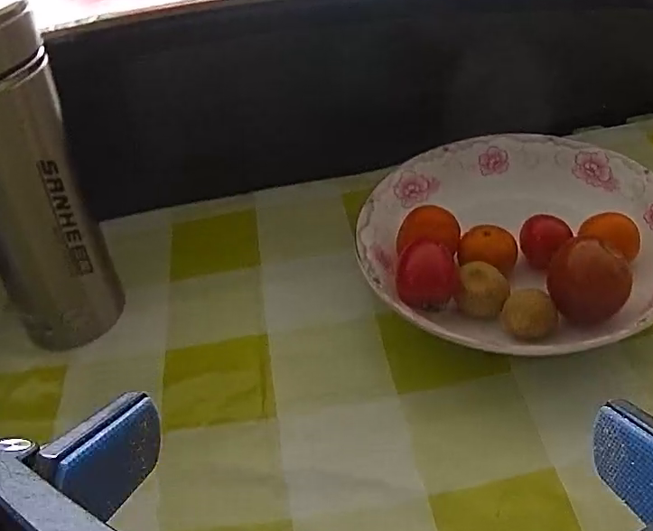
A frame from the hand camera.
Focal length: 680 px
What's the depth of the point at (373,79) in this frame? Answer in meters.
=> The point at (373,79) sits about 0.410 m away.
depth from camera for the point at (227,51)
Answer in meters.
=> Around 0.381 m.
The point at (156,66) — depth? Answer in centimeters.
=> Somewhere near 38.0 cm.
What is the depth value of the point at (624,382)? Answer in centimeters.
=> Approximately 29.1 cm.
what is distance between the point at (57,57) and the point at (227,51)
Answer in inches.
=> Close to 4.0 in.
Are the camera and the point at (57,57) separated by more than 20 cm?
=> Yep.
